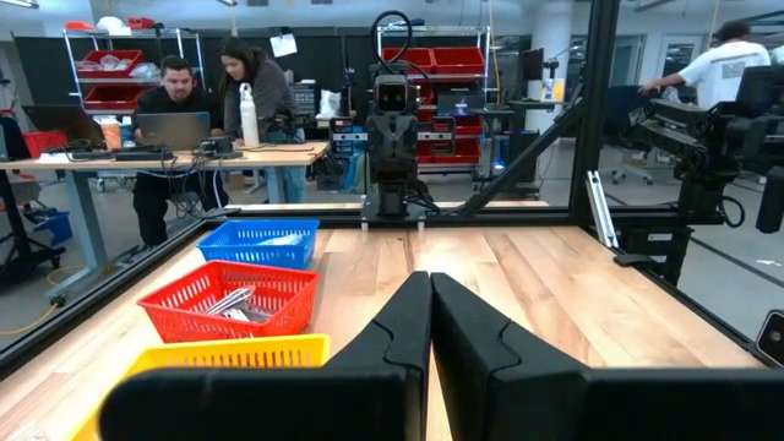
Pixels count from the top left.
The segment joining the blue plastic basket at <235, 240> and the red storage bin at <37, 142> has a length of 2684 mm.
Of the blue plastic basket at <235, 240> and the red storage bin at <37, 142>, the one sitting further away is the red storage bin.
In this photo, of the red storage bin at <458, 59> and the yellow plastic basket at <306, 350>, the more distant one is the red storage bin.
